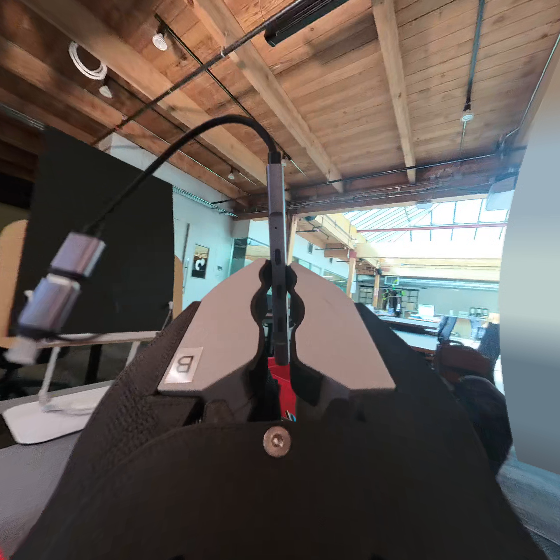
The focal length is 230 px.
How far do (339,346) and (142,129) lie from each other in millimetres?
5047

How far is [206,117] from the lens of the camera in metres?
3.366

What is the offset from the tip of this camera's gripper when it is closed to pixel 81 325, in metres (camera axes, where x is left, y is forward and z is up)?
(0.387, 0.304, -0.093)

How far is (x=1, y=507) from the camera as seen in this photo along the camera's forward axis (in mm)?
275

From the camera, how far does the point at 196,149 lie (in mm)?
4318

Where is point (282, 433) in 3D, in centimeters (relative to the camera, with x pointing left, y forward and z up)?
(0.0, 5.1, -3.4)

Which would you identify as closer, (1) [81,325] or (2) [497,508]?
(2) [497,508]

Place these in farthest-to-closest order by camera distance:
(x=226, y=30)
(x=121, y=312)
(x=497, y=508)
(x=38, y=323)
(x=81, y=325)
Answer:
1. (x=226, y=30)
2. (x=121, y=312)
3. (x=81, y=325)
4. (x=38, y=323)
5. (x=497, y=508)

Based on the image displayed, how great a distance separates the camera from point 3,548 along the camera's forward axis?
0.236 m

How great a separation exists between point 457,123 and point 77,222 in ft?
13.557

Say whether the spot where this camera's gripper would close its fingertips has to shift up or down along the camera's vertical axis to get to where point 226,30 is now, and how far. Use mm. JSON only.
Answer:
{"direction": "up", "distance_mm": 2212}

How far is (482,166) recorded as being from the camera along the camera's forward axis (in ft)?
11.516

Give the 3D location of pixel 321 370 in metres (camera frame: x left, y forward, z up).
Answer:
(-0.012, 0.071, -0.027)

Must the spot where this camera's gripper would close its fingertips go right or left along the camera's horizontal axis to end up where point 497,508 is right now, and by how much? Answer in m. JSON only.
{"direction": "right", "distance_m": 0.042}

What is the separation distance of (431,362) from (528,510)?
2.906 ft

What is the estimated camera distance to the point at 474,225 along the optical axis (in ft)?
15.313

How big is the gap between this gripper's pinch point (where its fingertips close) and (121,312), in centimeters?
51.1

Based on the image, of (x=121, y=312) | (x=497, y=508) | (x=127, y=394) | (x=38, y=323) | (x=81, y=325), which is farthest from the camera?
(x=121, y=312)

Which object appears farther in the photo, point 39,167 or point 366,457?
point 39,167

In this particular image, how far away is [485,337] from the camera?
6.449ft

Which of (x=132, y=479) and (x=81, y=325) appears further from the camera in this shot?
(x=81, y=325)

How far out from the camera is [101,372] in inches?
94.56

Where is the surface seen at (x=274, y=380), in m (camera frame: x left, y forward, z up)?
(0.004, 0.156, -0.067)

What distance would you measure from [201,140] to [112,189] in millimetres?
4179

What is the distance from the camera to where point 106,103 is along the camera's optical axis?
134.15 inches

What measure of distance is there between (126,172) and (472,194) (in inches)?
181.45

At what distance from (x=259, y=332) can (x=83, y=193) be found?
25.22 inches
